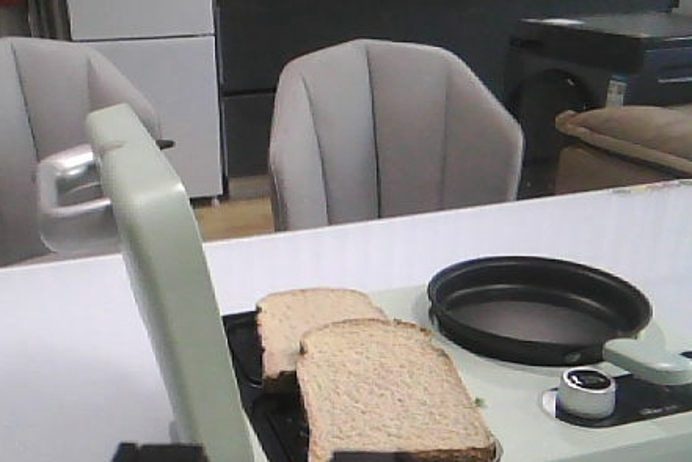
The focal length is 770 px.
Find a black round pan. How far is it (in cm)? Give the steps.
Position in the image: (520, 308)
Edges: (430, 311), (650, 311)
Span in the image = 650 - 430 = 220 px
Physical span ≈ 16.5 cm
Depth = focal length * physical span / span in the image = 770 * 16.5 / 220 = 57.8 cm
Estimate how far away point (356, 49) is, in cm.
147.1
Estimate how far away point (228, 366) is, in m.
0.361
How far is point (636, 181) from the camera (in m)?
1.739
